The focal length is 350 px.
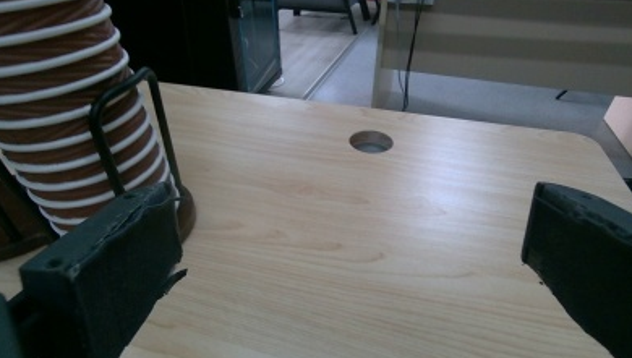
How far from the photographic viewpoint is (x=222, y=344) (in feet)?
0.702

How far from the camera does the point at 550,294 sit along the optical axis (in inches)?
9.41

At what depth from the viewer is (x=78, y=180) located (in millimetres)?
211

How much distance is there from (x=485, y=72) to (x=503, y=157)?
3.872 ft

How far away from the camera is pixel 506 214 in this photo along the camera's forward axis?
0.991ft

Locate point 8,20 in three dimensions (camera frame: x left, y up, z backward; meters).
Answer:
(0.140, 0.073, -0.161)

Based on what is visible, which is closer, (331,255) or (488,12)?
(331,255)

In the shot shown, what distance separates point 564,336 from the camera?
0.216 metres

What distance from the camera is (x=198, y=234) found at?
0.287 m

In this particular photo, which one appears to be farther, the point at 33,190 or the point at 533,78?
the point at 533,78

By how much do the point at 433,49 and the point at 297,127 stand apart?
1168mm

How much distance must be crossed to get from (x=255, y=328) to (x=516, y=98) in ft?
7.485

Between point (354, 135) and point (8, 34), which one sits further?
point (354, 135)

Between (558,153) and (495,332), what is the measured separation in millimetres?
257

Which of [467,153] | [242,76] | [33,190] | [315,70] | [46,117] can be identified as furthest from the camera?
[315,70]

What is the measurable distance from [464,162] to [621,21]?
4.204 ft

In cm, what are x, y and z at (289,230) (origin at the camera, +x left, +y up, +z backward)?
(2.2, -4.2, -28.9)

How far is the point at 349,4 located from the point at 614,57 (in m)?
2.323

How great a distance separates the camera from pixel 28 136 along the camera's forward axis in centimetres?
19.0

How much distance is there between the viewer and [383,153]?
0.381 m

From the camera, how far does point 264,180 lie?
0.342 meters

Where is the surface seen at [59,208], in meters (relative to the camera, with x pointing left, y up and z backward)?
(0.161, -0.018, -0.222)

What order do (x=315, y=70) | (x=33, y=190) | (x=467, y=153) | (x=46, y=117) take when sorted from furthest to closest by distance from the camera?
(x=315, y=70) → (x=467, y=153) → (x=33, y=190) → (x=46, y=117)
